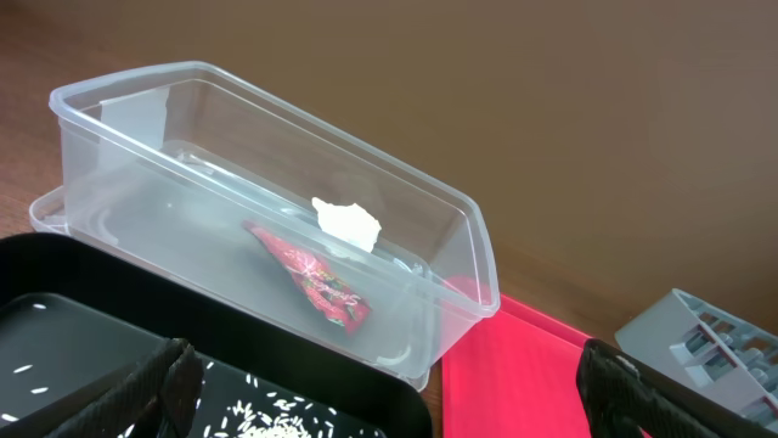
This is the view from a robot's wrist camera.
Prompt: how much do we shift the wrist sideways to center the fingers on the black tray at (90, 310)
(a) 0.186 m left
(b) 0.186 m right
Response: a

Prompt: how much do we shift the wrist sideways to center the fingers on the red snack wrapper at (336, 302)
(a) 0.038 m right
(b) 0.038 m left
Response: b

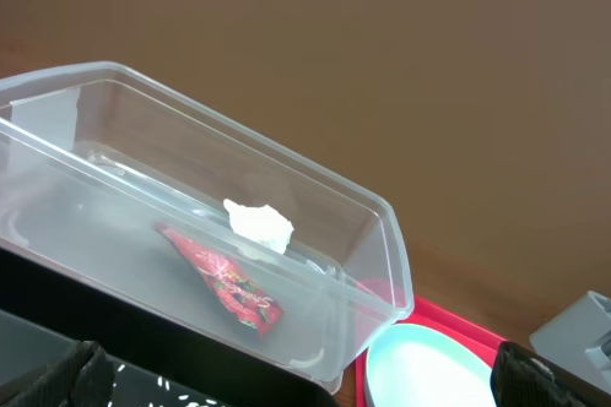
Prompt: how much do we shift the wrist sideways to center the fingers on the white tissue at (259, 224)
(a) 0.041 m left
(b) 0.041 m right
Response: a

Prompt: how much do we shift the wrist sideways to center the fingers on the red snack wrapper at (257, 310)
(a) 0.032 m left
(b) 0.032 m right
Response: a

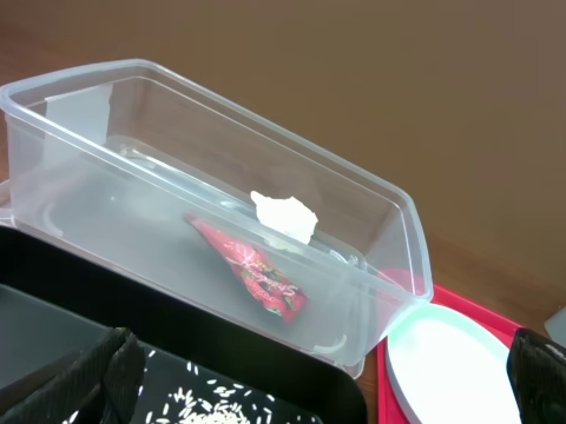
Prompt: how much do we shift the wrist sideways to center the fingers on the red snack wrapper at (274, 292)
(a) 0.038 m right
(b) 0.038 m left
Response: b

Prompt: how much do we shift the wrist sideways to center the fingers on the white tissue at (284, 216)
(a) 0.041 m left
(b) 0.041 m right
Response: a

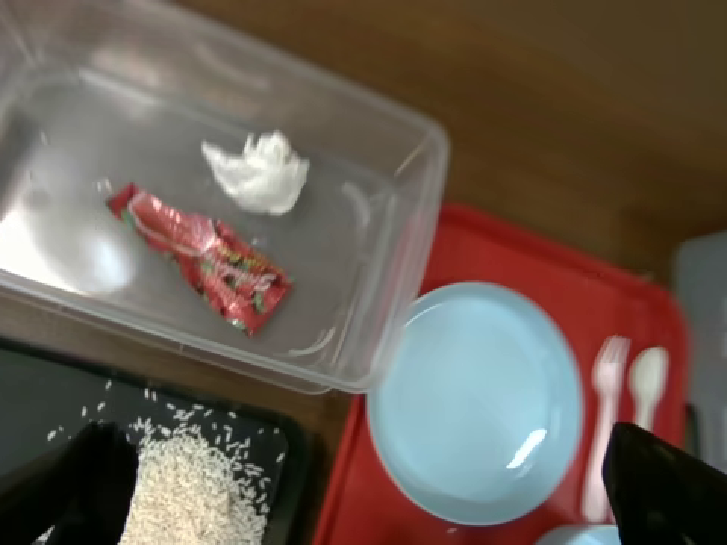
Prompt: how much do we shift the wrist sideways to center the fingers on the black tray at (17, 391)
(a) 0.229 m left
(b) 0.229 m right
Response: a

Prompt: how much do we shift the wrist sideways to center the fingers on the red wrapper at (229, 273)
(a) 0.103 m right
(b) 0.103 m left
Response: b

